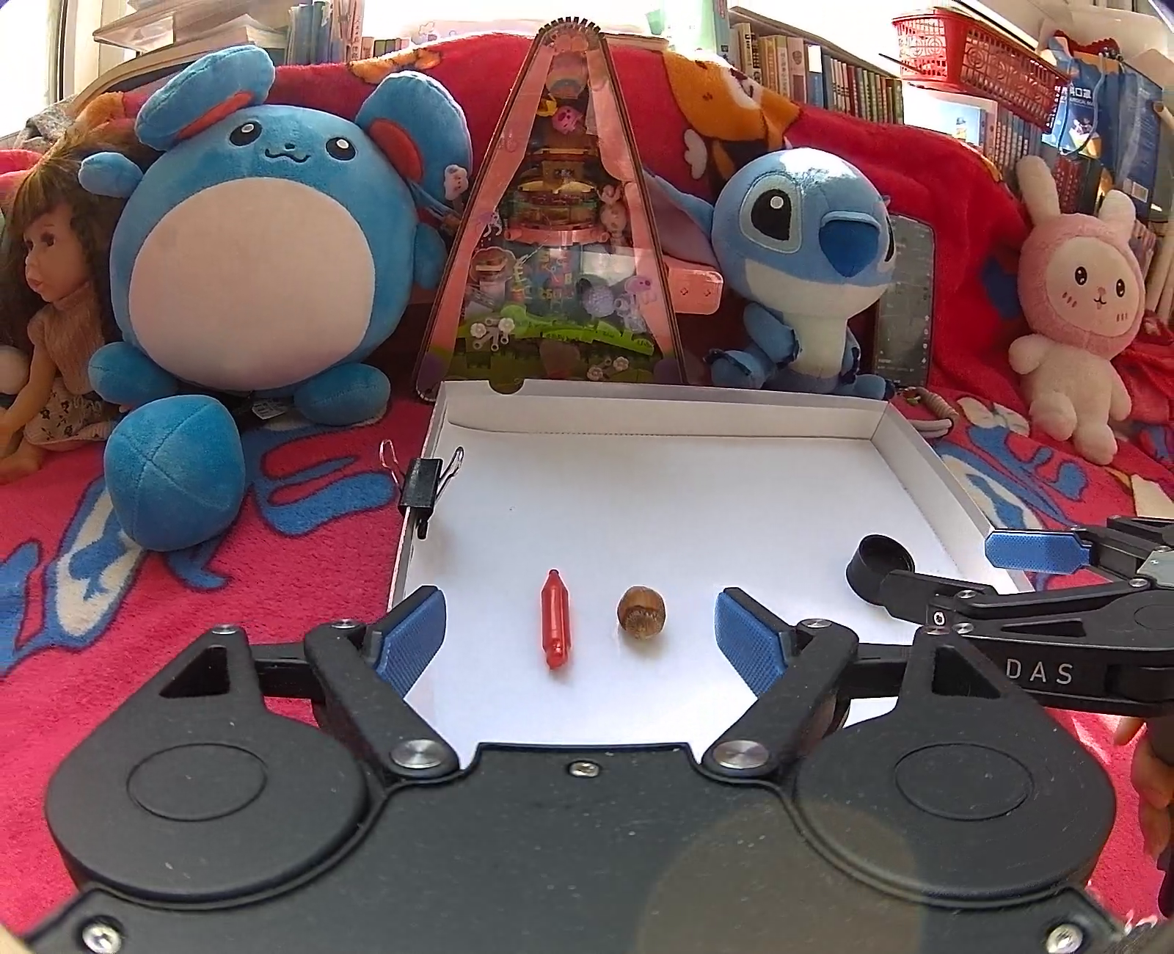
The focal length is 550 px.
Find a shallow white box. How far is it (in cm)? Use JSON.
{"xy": [661, 420], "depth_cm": 32.9}
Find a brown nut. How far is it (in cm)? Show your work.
Location: (643, 610)
Opposite edges: (641, 585), (641, 640)
Size in pixels = 640 - 585 = 55 px
Physical size ≈ 2.2 cm
Distance = focal length · physical size / size in pixels = 550 · 2.2 / 55 = 22.0 cm
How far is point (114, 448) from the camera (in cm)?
18.7
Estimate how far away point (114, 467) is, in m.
0.186
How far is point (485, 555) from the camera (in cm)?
24.3
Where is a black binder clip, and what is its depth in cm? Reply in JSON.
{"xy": [424, 481], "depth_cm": 23.1}
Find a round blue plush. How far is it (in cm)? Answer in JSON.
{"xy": [265, 243], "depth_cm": 23.3}
